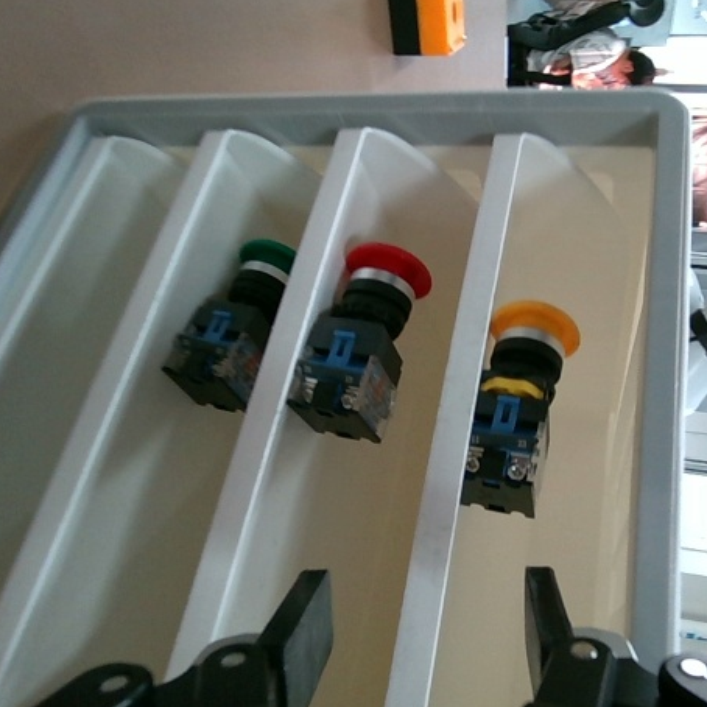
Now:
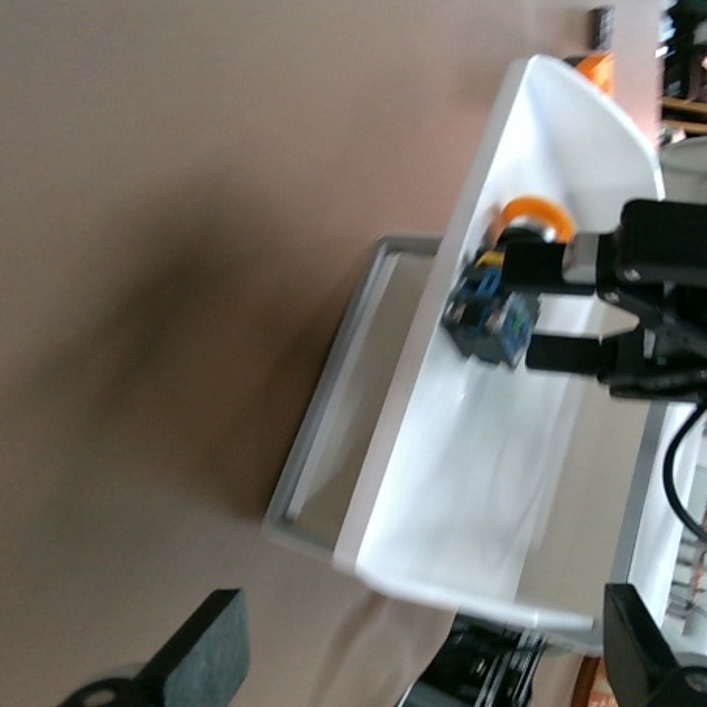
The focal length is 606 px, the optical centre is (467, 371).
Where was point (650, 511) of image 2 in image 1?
[677, 601]
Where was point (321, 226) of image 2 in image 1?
out of view
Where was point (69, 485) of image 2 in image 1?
out of view
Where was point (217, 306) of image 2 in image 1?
out of view
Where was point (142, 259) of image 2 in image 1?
out of view
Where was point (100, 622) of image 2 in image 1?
out of view
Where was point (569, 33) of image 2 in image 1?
out of view
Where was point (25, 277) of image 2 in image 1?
out of view
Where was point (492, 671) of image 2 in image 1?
out of view
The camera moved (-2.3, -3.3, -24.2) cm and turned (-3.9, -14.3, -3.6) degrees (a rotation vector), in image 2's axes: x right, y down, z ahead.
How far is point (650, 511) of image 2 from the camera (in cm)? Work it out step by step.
In image 1: (677, 601)
Lens distortion: small
Without the rotation = (677, 601) rotated by (3.9, 14.3, 3.6) degrees = (842, 599)
Disparity in x = 842 - 650 = 192 px
Pixels from centre = 842 - 467 = 375 px
Depth = (focal length * move right - pixels from centre * move ahead) / disparity = (606 * (-2.3) - 375 * (-24.2)) / 192 = (-1393.8 - (-9075)) / 192 = 7681.2 / 192 = 40.0 cm
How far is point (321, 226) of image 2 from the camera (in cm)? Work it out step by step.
In image 1: out of view, so can't triangulate
Estimated depth ~ 49.1 cm
